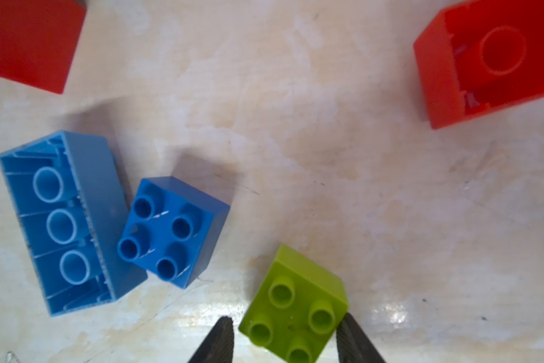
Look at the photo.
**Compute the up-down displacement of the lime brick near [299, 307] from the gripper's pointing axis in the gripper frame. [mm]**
up by 13

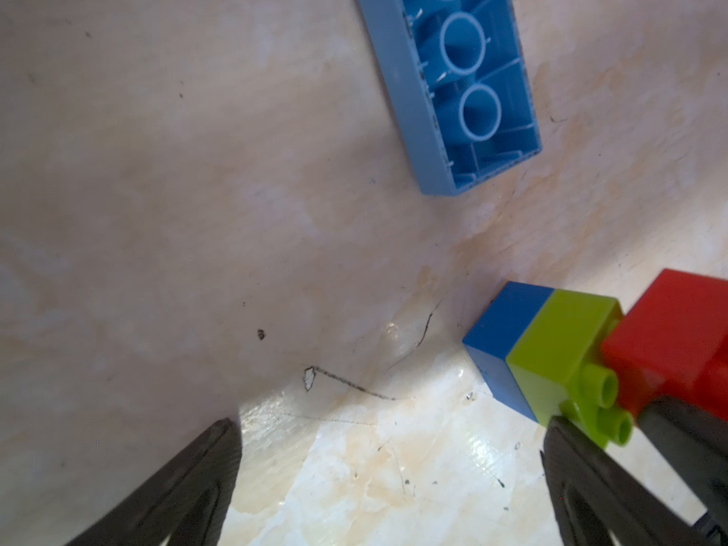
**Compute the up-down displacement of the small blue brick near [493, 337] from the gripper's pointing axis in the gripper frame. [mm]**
up by 14

